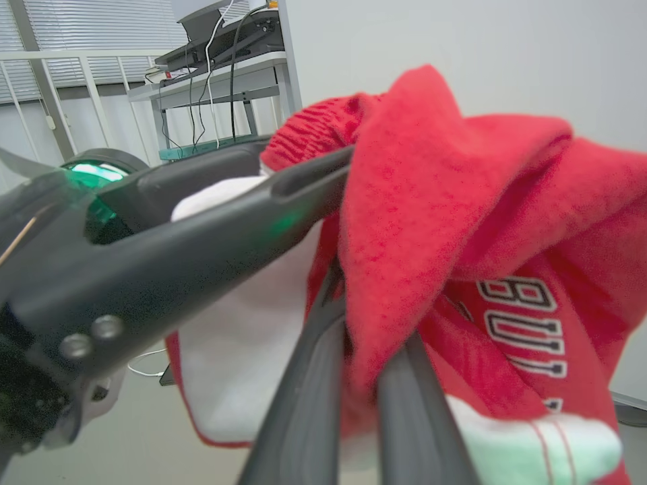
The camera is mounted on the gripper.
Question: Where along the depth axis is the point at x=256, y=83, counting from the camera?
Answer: 1072 millimetres.

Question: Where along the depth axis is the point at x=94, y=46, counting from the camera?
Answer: 1996 millimetres.

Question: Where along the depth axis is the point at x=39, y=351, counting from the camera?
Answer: 72 millimetres.

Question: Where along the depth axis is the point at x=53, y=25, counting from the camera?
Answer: 1791 millimetres.

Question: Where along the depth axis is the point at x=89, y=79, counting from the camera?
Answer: 2058 millimetres.

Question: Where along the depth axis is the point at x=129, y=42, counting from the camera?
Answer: 1955 millimetres.

